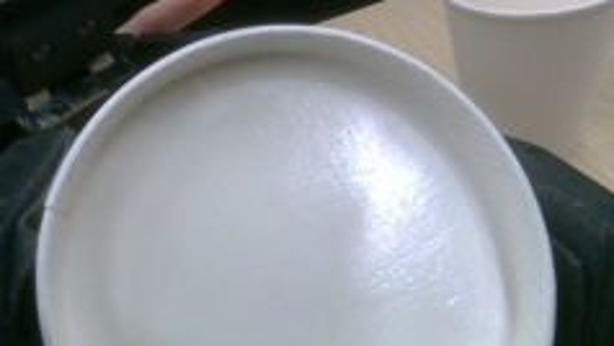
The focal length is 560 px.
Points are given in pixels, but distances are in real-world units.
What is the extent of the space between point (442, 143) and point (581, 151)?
0.983ft

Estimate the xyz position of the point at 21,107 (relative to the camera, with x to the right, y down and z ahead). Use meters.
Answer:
(-0.098, -0.022, 0.179)

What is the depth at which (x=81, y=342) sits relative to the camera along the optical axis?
0.224 ft

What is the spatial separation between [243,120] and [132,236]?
0.073 feet

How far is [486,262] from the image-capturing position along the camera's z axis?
0.080m

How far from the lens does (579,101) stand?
12.21 inches

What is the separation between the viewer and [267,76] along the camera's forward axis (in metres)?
0.079

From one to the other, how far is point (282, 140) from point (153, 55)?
0.149 metres

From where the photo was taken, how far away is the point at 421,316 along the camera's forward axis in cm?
7.9

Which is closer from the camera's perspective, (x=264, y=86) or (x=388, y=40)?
(x=264, y=86)

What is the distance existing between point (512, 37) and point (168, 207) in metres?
0.244

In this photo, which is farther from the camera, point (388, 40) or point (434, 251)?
point (388, 40)

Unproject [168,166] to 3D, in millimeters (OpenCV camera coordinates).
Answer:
(-19, -1, 77)

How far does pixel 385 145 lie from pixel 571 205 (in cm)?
2.5

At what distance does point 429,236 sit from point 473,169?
0.035ft

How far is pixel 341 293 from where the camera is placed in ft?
0.259

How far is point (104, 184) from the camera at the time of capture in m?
0.073

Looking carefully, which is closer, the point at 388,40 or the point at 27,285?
the point at 27,285

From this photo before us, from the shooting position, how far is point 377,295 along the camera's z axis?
0.260 feet

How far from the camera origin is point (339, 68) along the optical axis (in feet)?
0.263

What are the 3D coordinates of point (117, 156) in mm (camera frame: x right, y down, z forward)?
(-26, -2, 74)
